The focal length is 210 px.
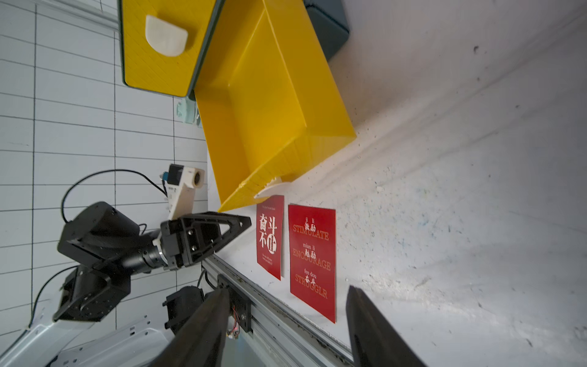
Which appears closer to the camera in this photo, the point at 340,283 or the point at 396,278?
the point at 396,278

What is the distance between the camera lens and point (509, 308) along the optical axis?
0.483 feet

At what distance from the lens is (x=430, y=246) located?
0.613 ft

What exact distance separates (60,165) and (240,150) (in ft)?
2.010

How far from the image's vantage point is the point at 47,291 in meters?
0.537

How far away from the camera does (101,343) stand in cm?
40.4

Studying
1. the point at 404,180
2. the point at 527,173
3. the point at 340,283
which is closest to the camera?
the point at 527,173

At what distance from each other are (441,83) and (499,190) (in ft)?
0.312

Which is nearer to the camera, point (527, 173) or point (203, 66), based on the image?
point (527, 173)

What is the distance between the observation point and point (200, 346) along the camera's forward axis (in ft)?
0.215

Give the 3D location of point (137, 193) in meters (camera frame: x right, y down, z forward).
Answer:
(-0.487, 0.031, 0.669)

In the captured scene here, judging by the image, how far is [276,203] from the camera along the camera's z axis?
38.3 cm

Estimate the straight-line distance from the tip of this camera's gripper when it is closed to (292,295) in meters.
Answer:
0.281

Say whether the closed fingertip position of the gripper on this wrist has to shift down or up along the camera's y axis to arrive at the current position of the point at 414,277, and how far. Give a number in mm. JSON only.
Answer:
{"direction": "down", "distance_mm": 34}

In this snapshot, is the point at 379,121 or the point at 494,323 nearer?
the point at 494,323

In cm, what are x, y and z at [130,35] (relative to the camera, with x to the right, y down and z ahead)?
(-15.5, -13.8, 20.4)

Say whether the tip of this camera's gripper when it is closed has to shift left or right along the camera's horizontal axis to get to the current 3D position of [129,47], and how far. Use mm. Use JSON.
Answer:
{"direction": "left", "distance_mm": 166}

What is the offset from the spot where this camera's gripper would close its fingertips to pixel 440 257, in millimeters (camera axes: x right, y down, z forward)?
(135, 10, 85)

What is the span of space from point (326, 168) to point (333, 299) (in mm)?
166

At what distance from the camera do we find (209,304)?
8.1cm

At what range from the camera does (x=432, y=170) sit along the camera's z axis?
186 millimetres

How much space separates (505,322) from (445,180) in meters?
0.103

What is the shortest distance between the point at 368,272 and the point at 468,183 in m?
0.129

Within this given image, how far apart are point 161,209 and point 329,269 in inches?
25.44

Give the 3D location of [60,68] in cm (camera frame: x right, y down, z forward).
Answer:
(-64.8, -30.8, 58.6)

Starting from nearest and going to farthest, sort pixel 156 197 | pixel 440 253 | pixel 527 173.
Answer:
1. pixel 527 173
2. pixel 440 253
3. pixel 156 197

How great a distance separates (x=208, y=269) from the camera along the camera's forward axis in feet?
2.341
